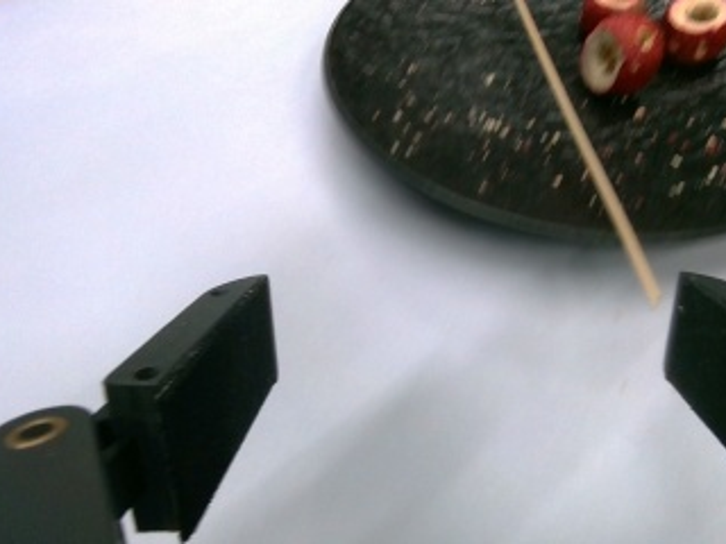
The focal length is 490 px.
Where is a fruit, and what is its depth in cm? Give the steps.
Position in the image: (622, 53)
Edge pixels: (581, 54), (663, 54)
Size in the image = 663 - 581 = 82 px
Real size: about 3.1 cm
Depth = focal length * real size / size in the image = 490 * 3.1 / 82 = 18.5 cm
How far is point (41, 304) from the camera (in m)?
0.16
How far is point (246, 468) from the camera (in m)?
0.13
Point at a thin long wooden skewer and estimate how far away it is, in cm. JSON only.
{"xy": [597, 175], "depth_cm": 17.4}
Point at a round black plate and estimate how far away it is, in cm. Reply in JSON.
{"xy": [722, 143], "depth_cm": 18.4}
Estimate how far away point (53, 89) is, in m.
0.22
